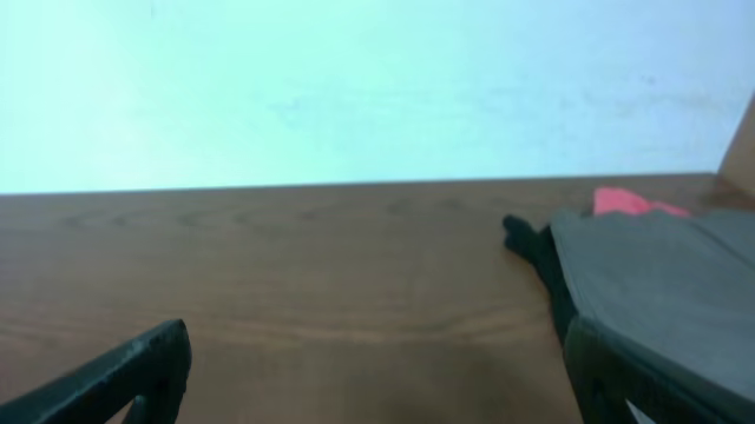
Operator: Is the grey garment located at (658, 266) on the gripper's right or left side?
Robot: right
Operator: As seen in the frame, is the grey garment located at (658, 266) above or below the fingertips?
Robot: above
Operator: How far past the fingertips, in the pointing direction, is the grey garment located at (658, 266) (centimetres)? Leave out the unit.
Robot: 26
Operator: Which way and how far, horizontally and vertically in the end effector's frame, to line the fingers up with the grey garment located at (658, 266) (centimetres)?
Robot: 29 to the right and 14 down
